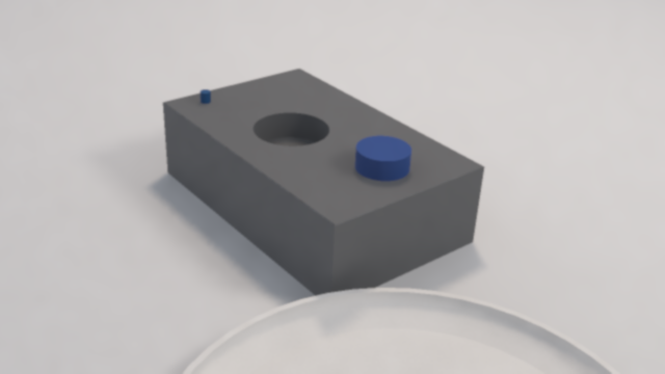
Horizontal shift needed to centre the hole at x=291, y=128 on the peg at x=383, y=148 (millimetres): 58
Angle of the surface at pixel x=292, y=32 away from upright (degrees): 90
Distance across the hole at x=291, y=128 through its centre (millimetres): 39
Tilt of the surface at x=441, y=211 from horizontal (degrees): 90
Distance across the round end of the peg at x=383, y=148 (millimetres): 26
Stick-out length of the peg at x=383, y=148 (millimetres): 10
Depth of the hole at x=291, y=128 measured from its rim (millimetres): 15
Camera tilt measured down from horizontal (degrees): 30
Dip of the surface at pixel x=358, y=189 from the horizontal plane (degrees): 0
